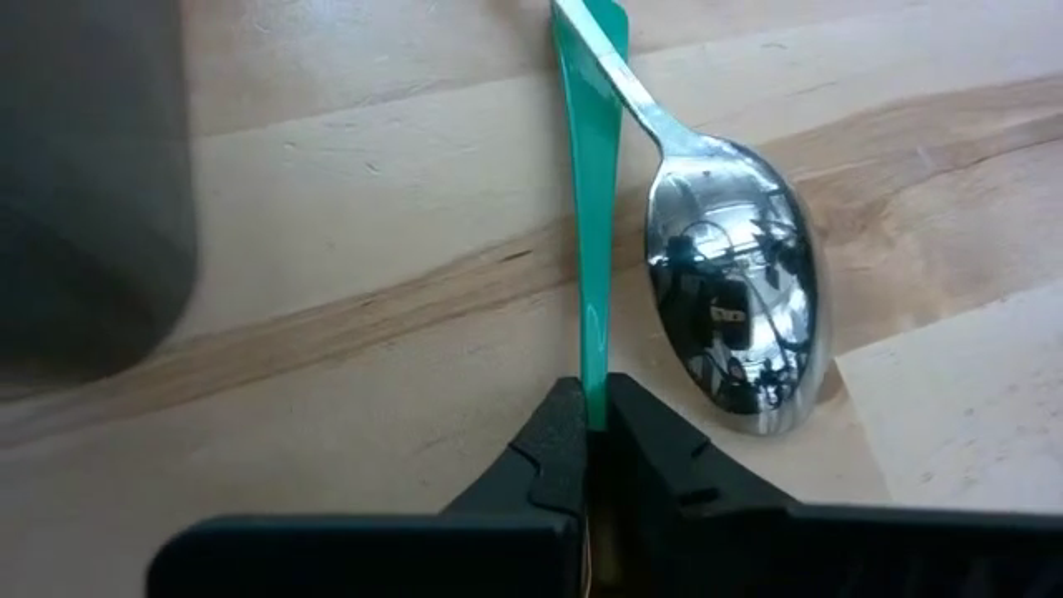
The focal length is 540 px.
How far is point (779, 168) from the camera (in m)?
0.14
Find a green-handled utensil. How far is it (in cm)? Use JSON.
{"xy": [592, 105], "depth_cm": 12.3}
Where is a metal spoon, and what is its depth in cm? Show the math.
Location: (733, 254)
Opposite edges: (646, 223), (781, 177)
Size in pixels = √((781 − 646)² + (223 − 177)²) = 143 px
Actual size ≈ 3.0 cm
Distance = focal length × actual size / size in pixels = 540 × 3.0 / 143 = 11.3 cm
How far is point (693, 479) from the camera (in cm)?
6.5
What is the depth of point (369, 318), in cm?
11.3
